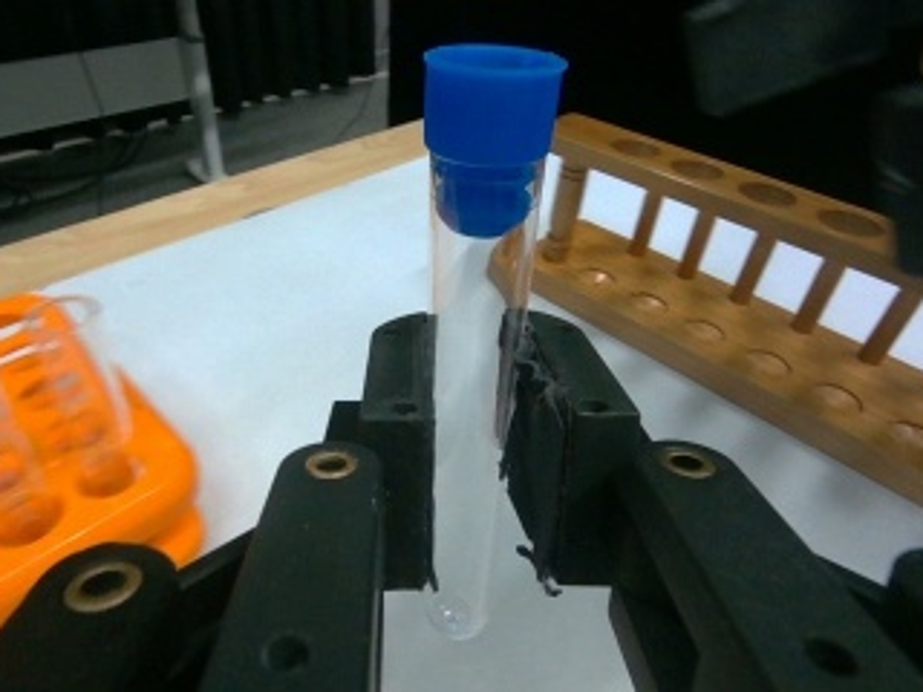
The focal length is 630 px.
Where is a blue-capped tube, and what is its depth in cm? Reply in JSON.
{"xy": [491, 82], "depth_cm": 5.7}
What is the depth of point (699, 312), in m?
0.305
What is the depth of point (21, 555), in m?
0.155
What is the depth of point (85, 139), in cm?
194.6
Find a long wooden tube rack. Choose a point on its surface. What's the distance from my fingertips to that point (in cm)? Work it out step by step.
Where the fingertips would meet: pixel (465, 388), depth: about 11.4 cm
Long wooden tube rack: pixel (895, 419), depth: about 25.3 cm
Forward = object depth - fingertip depth = 25.3 - 11.4 = 13.9 cm
Right of the fingertips: about 18.8 cm
Down from the fingertips: about 2.2 cm
Total distance = sqrt(forward^2 + right^2 + down^2) = sqrt(13.9^2 + 18.8^2 + 2.2^2) = 23.5 cm
